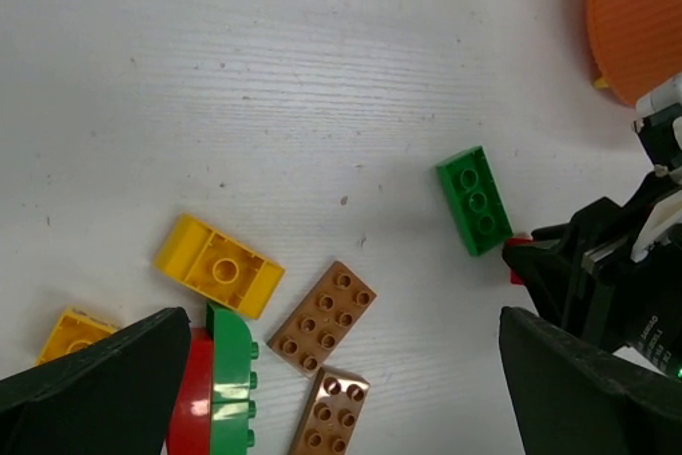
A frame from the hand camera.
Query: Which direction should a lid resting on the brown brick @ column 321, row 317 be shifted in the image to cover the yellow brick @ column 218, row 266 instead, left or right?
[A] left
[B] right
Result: A
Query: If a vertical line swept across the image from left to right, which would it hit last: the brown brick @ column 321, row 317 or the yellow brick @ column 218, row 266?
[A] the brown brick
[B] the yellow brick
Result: A
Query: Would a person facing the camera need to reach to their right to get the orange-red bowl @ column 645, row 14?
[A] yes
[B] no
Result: B
